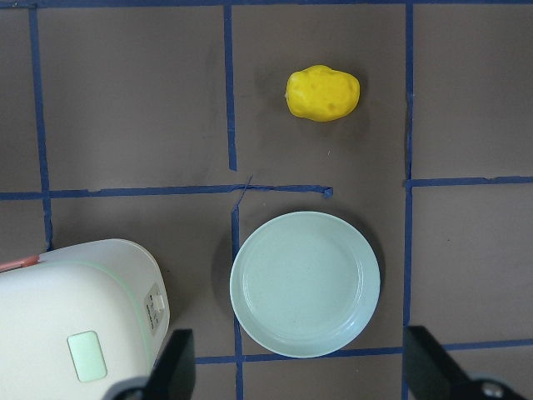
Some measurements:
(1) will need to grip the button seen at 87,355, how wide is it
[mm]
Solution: Looks like 27 mm.
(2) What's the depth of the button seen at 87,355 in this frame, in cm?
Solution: Looks like 34 cm.
